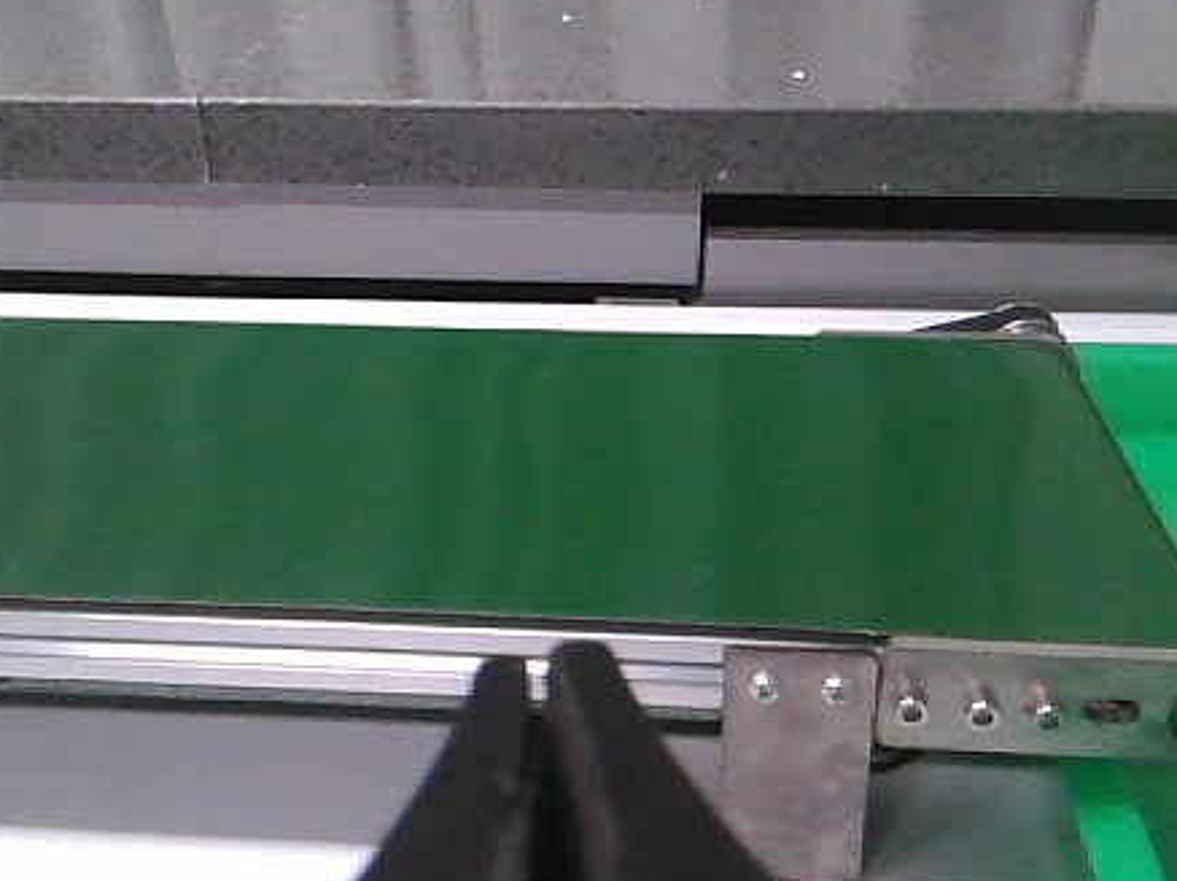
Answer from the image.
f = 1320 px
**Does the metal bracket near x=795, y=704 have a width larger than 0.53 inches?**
yes

